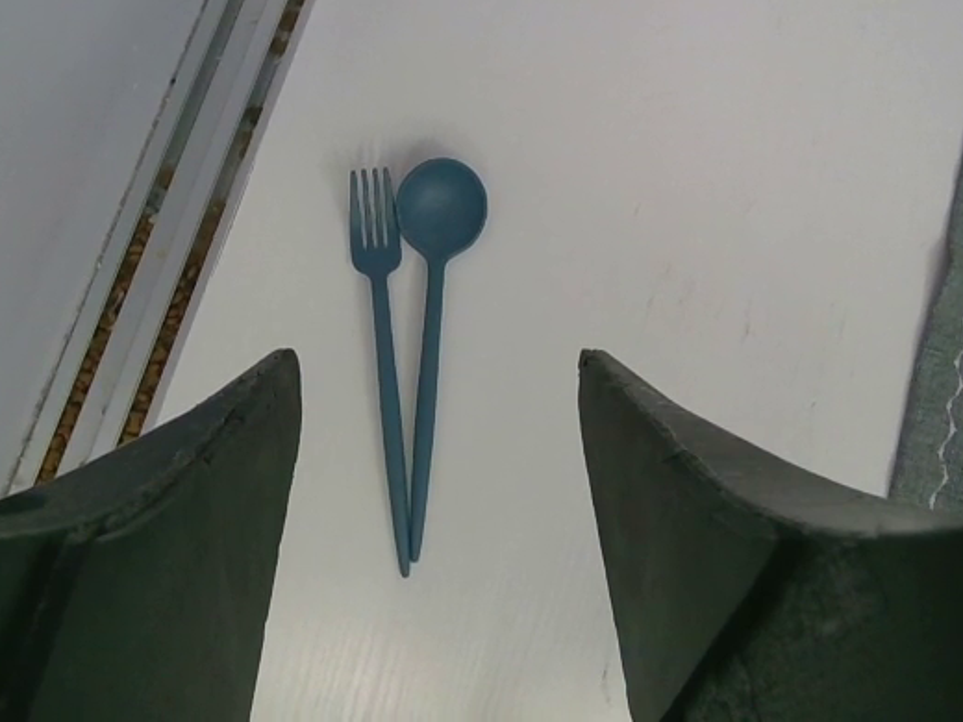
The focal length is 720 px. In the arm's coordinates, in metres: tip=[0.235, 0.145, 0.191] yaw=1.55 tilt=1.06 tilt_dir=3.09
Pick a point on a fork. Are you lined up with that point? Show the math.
Fork: at (375, 232)
Where the gripper would land if lowered straight down: (418, 391)
Gap right in the image: about -0.019 m
Gap up in the image: about 0.072 m
Image right, in the arm's axes = (cos(yaw), sin(yaw)) = (cos(1.55), sin(1.55)) = (0.021, 1.000)
Image up, in the arm's axes = (-sin(yaw), cos(yaw)) = (-1.000, 0.021)
Move = gap right * image right + gap up * image up = -0.019 * (0.021, 1.000) + 0.072 * (-1.000, 0.021) = (-0.072, -0.017) m
Goal = tip + move = (0.235, 0.145) + (-0.072, -0.017) = (0.163, 0.128) m
Length of the move = sqrt((-0.072)^2 + (-0.017)^2) = 0.074 m
Lined up (within 0.02 m)? 0.074 >= 0.02, so no
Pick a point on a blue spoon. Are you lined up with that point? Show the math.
Blue spoon: at (439, 195)
Where the gripper would land if lowered straight down: (418, 391)
Gap right in the image: about 0.009 m
Gap up in the image: about 0.086 m
Image right, in the arm's axes = (cos(yaw), sin(yaw)) = (cos(1.55), sin(1.55)) = (0.021, 1.000)
Image up, in the arm's axes = (-sin(yaw), cos(yaw)) = (-1.000, 0.021)
Move = gap right * image right + gap up * image up = 0.009 * (0.021, 1.000) + 0.086 * (-1.000, 0.021) = (-0.086, 0.011) m
Goal = tip + move = (0.235, 0.145) + (-0.086, 0.011) = (0.149, 0.156) m
Length of the move = sqrt((-0.086)^2 + 0.011^2) = 0.087 m
Lined up (within 0.02 m)? 0.087 >= 0.02, so no
